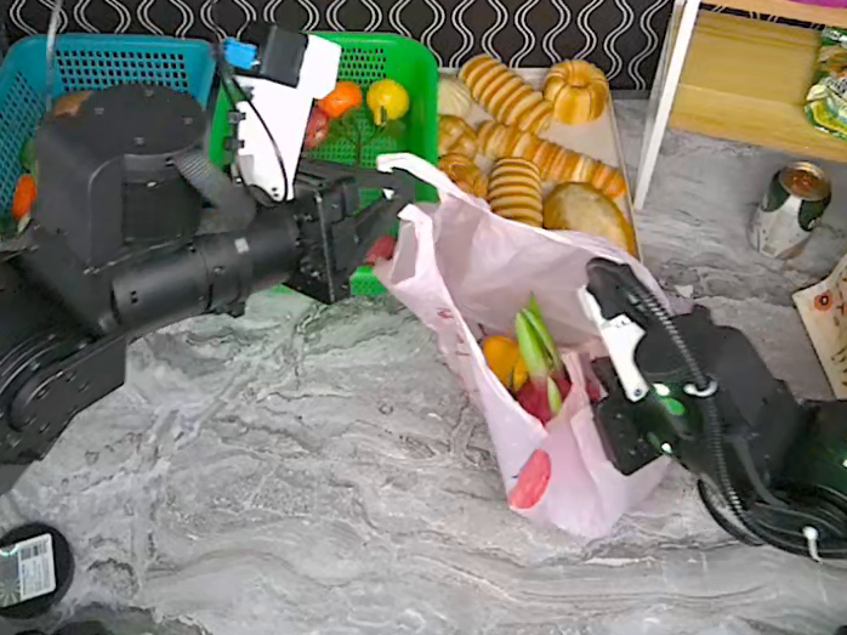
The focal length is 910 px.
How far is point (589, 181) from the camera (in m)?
1.11
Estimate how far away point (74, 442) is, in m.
0.93
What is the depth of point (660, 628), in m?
0.82
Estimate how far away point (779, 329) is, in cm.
100.6
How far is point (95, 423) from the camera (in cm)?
93.7
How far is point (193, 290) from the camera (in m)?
0.45
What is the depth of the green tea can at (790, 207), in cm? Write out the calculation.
True size ≈ 11.5 cm
Opposite edges: (768, 252), (813, 162)
Size in pixels = √((813 - 768)² + (252 - 162)²) = 101 px
Depth = focal length · true size / size in pixels = 910 · 11.5 / 101 = 103.6 cm
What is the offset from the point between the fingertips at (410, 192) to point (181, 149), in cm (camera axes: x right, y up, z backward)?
-9.9, 1.8, 17.6
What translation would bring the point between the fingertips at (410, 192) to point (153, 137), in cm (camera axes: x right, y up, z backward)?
-11.2, 2.4, 17.2
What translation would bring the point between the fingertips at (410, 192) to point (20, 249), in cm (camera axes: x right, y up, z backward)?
-18.8, -2.7, 13.0
